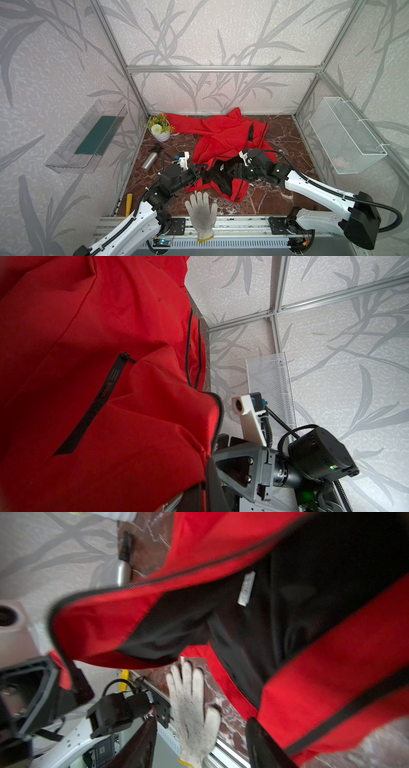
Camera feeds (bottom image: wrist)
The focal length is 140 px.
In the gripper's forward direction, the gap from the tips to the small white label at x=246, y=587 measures 14.1 centimeters.
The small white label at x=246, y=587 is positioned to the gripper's right.
